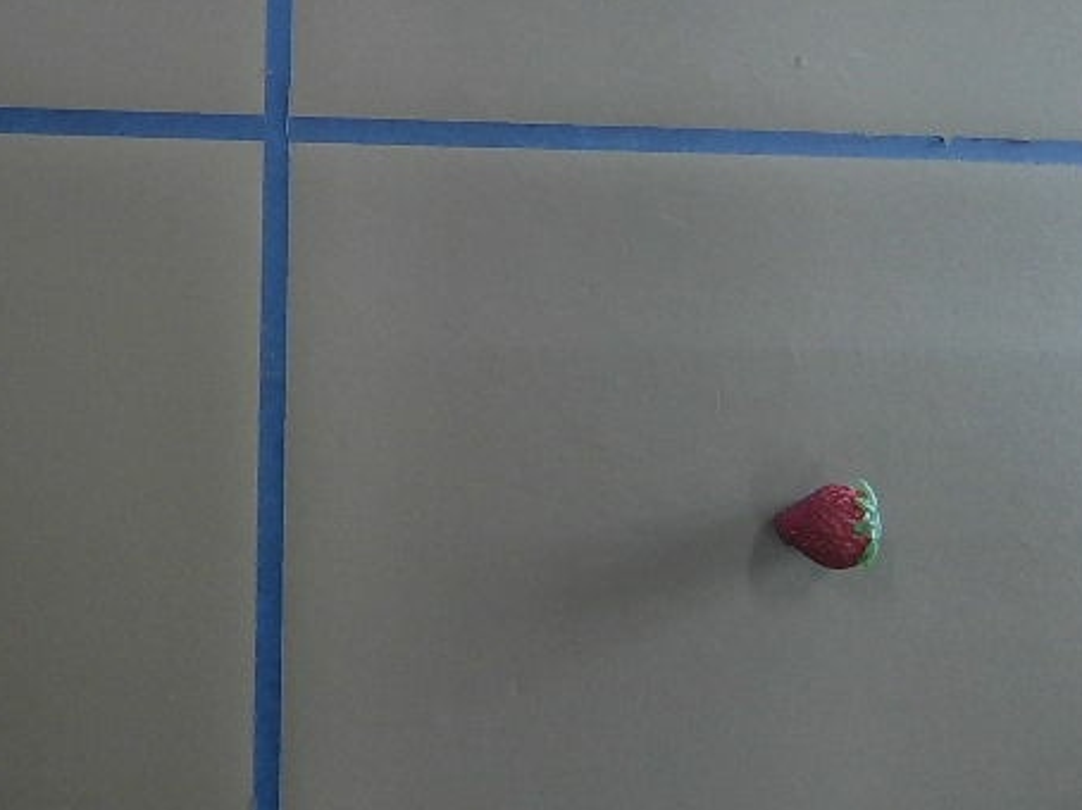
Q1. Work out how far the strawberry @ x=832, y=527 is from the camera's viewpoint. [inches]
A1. 16.0 in

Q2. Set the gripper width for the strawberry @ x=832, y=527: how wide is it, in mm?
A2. 36 mm

